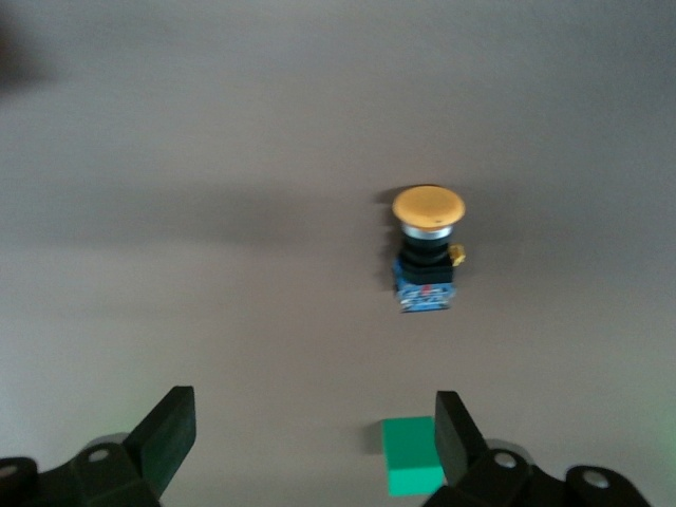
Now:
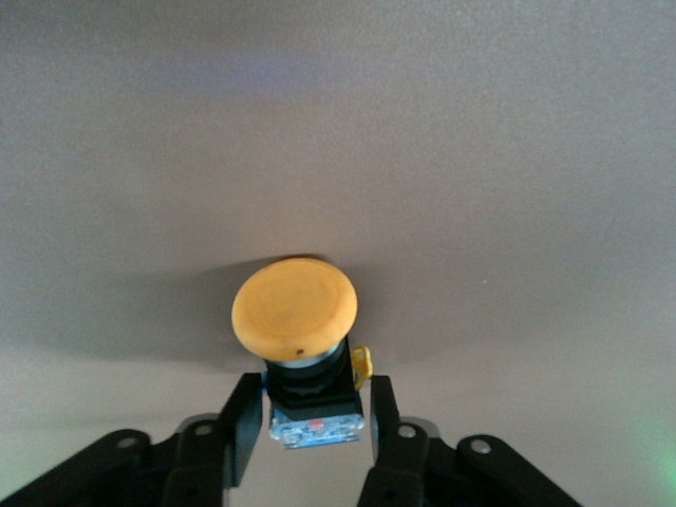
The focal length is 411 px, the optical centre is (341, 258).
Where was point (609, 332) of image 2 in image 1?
[608, 252]
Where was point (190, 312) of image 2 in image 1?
[358, 219]
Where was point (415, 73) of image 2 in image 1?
[501, 85]
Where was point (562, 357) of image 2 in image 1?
[577, 271]
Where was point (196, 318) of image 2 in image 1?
[360, 224]
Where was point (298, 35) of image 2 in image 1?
[449, 67]
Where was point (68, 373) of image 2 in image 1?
[274, 261]
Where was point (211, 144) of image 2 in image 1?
[397, 118]
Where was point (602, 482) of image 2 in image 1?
[612, 402]
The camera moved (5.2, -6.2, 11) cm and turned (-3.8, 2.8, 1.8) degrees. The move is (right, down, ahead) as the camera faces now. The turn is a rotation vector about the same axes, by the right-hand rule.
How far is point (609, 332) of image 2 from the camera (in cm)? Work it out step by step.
Same point in image 1: (608, 252)
Lens distortion: small
Without the rotation = (608, 252) rotated by (3.8, -2.8, -1.8) degrees = (580, 217)
Shift in y = 217 - 332 = -115 px
Pixels from centre = 217 - 258 = -41 px
Depth = (focal length * move down - pixels from centre * move ahead) / shift = (411 * (-6.2) - (-41) * 11) / (-115) = (-2548.2 - (-451)) / (-115) = -2097.2 / (-115) = 18.2 cm
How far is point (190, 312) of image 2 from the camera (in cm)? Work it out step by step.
Same point in image 1: (358, 219)
Lens distortion: small
Without the rotation = (358, 219) rotated by (3.8, -2.8, -1.8) degrees = (336, 191)
Shift in x = 336 - 190 = 146 px
Pixels from centre = 336 - 341 = -5 px
Depth = (focal length * move right - pixels from centre * move ahead) / shift = (411 * 5.2 - (-5) * 11) / 146 = (2137.2 - (-55)) / 146 = 2192.2 / 146 = 15.0 cm
